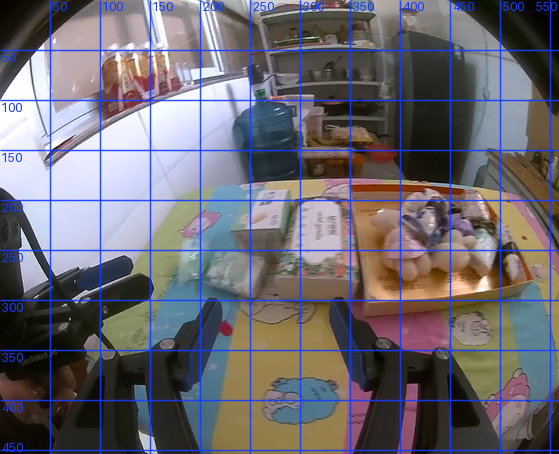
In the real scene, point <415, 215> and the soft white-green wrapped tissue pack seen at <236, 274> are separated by 24.7 cm, point to point.
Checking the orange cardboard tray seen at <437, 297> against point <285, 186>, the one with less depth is the orange cardboard tray seen at <437, 297>.
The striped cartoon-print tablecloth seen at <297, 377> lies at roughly 18.8 cm from the camera.
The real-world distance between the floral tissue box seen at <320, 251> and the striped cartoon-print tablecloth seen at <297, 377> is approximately 13.5 cm.
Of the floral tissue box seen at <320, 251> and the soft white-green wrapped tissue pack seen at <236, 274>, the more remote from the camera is the soft white-green wrapped tissue pack.
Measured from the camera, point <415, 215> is 23.6 cm away.
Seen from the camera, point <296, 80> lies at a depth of 145.5 cm.
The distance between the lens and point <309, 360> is 19.9 cm.
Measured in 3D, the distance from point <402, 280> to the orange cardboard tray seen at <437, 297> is 6.0 cm.
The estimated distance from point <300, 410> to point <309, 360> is 5.6 cm.
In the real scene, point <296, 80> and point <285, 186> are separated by 165.3 cm, point to point.
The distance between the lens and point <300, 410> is 16.2 cm.
